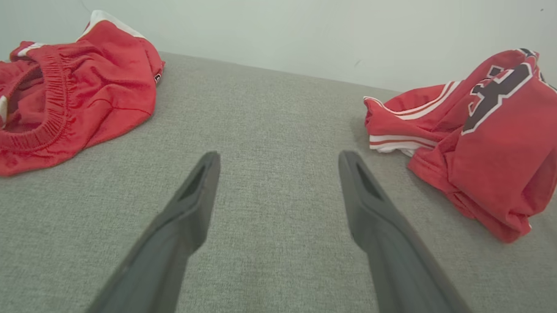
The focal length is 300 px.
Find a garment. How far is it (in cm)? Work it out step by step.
Location: (480, 126)
Edge pixels: (432, 185), (529, 50)
Apparent size = √((529 - 432)² + (185 - 50)²) = 166 px
Actual size ≈ 14.9 cm
Distance = focal length × actual size / apparent size = 300 × 14.9 / 166 = 26.9 cm
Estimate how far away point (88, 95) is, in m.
0.281
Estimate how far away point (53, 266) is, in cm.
17.8
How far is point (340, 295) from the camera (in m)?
0.199
